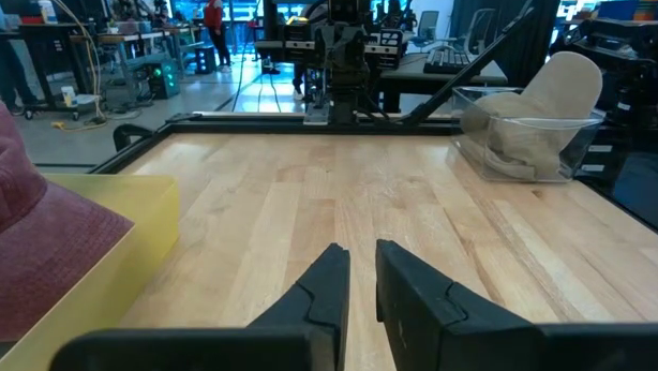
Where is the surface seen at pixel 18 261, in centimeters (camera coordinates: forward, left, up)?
(23.0, 21.0, -5.1)

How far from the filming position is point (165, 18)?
180.32 inches

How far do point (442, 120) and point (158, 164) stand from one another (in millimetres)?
571

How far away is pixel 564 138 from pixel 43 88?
5.115 m

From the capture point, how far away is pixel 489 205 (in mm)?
459

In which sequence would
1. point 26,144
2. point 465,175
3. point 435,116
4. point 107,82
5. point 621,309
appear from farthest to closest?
point 107,82
point 26,144
point 435,116
point 465,175
point 621,309

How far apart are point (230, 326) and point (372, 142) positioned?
480 mm

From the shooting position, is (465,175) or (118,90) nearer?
(465,175)

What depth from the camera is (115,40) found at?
402.3 centimetres

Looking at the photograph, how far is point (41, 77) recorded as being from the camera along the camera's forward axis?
12.642 ft

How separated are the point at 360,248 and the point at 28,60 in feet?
17.263

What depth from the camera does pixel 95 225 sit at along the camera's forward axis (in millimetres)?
288

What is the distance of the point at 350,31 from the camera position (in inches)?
19.79

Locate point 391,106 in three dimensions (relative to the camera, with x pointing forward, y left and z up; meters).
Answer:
(1.100, -0.198, 0.249)

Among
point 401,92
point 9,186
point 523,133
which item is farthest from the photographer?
point 401,92

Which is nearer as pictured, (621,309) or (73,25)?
(621,309)

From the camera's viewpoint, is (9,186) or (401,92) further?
(401,92)

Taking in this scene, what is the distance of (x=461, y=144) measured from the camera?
0.633 meters

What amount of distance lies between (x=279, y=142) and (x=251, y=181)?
0.592ft

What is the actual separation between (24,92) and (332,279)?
522.3 centimetres

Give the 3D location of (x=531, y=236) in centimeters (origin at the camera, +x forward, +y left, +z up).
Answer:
(39.5, -23.1, -5.8)

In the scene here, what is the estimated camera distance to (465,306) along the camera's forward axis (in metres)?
0.064

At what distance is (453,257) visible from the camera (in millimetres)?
359
